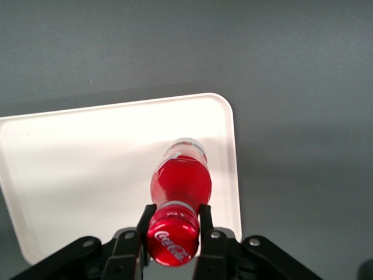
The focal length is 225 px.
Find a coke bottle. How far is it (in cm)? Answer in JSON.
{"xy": [179, 185], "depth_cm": 16.2}
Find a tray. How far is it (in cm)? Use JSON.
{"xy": [87, 169], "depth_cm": 36.0}
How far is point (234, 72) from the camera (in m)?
0.33
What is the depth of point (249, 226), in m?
0.38
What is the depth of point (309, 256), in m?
0.39
